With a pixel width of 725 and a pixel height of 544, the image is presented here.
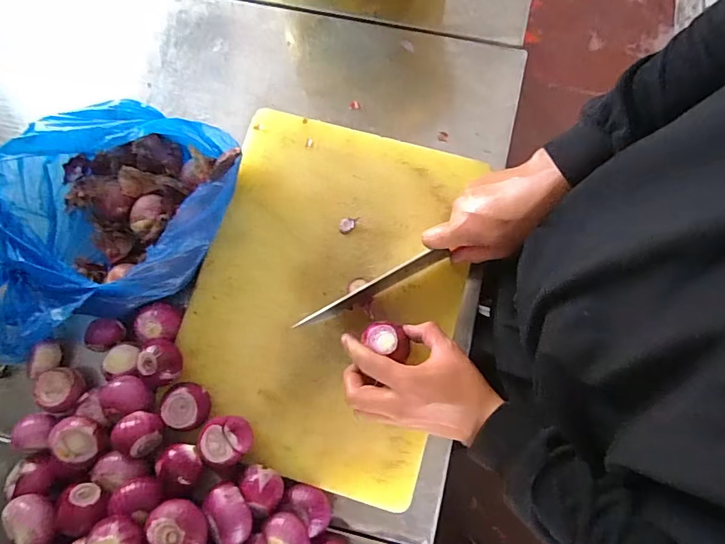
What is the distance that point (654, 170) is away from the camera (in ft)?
0.925

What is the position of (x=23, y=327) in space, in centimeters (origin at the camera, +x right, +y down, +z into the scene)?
(-38.3, 6.3, 51.4)

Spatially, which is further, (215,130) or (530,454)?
(215,130)

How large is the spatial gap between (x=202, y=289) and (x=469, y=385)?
12.41 inches

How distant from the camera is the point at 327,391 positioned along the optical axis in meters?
0.505

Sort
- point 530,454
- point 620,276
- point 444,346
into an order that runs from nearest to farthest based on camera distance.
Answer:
point 620,276 → point 530,454 → point 444,346

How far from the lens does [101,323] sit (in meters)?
0.522

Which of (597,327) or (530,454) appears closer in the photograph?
(597,327)

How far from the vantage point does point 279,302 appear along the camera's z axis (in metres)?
0.529

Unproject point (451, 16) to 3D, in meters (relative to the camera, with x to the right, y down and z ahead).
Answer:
(0.118, -0.340, 0.604)

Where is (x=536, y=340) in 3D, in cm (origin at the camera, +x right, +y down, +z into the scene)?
(13.6, 5.3, 35.6)

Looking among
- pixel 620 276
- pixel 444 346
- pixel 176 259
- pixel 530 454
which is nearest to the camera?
pixel 620 276

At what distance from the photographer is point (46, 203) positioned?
0.556 m

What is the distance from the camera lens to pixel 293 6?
619 millimetres

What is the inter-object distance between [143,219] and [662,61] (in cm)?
52.2

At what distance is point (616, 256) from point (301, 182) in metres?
0.367

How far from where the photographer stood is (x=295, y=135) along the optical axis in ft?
1.821

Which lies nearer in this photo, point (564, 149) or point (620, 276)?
point (620, 276)

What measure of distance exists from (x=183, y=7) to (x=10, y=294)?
1.398 ft

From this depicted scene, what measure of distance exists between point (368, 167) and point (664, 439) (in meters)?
0.403

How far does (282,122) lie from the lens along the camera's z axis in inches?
21.90

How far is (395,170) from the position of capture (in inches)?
21.38

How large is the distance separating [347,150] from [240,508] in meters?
0.403
